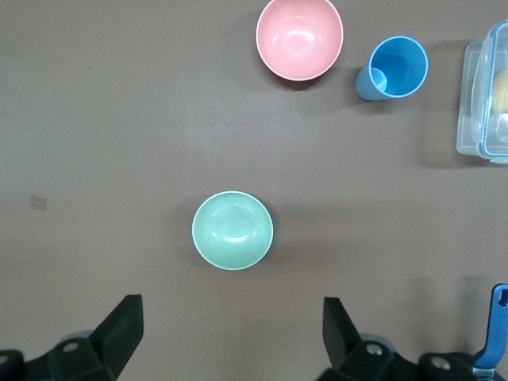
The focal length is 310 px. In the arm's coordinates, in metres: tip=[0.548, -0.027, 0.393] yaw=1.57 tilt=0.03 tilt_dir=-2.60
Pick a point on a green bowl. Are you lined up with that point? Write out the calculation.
Green bowl: pixel (232, 224)
Spot straight below the gripper: (251, 205)
Gap right in the image ≈ -0.035 m
Gap up in the image ≈ -0.035 m
Image right, in the arm's axes = (cos(yaw), sin(yaw)) = (cos(1.57), sin(1.57)) = (0.001, 1.000)
Image up, in the arm's axes = (-sin(yaw), cos(yaw)) = (-1.000, 0.001)
Move = gap right × image right + gap up × image up = -0.035 × (0.001, 1.000) + (-0.035) × (-1.000, 0.001) = (0.035, -0.035) m
Goal = tip + move = (0.548, -0.027) + (0.035, -0.035) = (0.583, -0.062) m
Length of the move = √(0.035² + (-0.035)²) = 0.049 m
Lined up (within 0.02 m)? 0.049 ≥ 0.02, so no
